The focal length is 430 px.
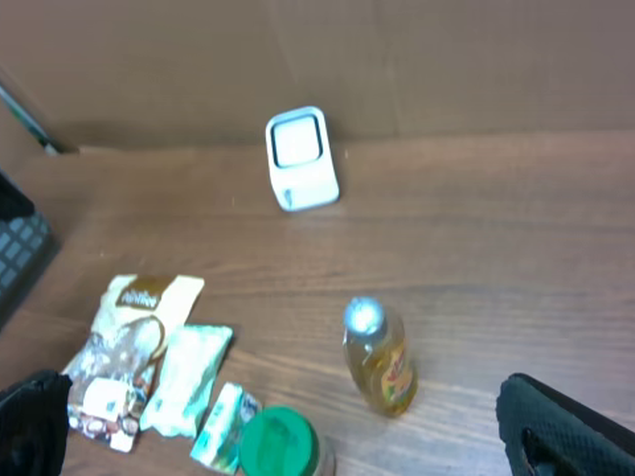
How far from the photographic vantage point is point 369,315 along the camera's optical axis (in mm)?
314

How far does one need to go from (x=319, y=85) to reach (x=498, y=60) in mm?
242

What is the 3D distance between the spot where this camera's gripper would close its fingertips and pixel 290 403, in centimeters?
39.0

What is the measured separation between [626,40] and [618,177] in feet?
0.498

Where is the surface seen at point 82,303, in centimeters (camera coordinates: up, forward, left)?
(-10.0, 63.4, 35.9)

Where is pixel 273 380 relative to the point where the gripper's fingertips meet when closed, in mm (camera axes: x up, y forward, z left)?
(-125, 384, 45)

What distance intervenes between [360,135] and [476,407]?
440 mm

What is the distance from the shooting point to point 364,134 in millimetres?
691

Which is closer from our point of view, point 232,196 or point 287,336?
point 287,336

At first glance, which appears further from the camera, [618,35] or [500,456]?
[618,35]

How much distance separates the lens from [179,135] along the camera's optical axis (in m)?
0.830

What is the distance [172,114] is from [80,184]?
25.4 centimetres

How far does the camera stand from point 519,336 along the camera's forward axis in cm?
44.0

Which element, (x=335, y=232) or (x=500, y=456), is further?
(x=335, y=232)

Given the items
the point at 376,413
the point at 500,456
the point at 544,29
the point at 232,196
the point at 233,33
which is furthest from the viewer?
the point at 232,196

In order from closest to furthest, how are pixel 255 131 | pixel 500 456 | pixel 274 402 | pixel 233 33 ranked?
pixel 500 456, pixel 274 402, pixel 233 33, pixel 255 131

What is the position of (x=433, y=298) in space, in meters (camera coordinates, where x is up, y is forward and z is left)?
(-0.068, 0.491, -0.130)

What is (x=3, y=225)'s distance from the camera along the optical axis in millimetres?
618

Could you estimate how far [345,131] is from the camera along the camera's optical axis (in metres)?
0.699

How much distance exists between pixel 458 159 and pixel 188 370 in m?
0.451

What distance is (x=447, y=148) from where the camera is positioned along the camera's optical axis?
2.065 feet

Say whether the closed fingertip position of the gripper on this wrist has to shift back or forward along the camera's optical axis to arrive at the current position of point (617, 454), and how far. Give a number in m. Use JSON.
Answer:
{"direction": "back", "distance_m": 0.030}

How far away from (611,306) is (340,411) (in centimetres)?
28.8

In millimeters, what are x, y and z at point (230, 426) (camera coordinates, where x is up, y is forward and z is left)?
(-183, 412, 84)

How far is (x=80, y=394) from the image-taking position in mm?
492

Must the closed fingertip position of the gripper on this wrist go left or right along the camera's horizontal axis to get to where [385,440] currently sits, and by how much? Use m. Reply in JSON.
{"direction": "right", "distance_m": 0.070}

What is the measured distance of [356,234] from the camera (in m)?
0.576
